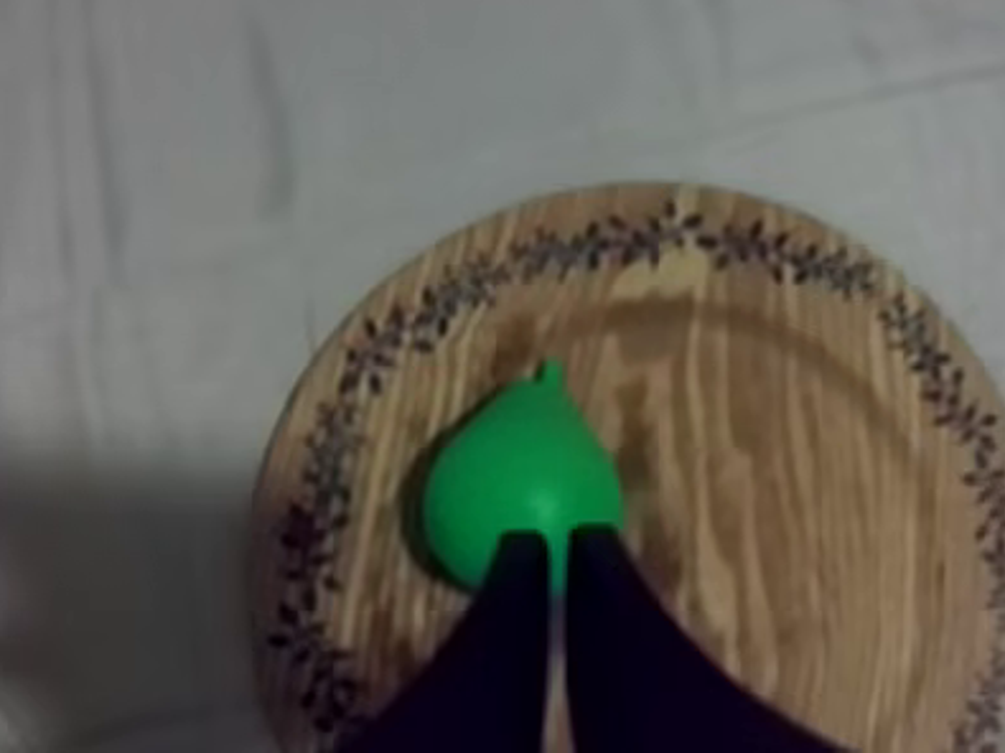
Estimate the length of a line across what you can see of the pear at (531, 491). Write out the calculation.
Real span ≈ 7.4 cm
Endpoints: (442, 563), (597, 439)
Span in pixels = √((597 − 442)² + (563 − 439)²) = 198 px
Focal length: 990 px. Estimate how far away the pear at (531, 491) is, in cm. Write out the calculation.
Depth = focal length × real span / span in pixels = 990 × 7.4 / 198 = 37.0 cm
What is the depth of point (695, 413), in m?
0.41
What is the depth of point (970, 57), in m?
0.48
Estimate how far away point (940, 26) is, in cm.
48.8
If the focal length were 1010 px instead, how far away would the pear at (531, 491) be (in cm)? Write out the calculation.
Depth = focal length × real span / span in pixels = 1010 × 7.4 / 198 = 37.7 cm
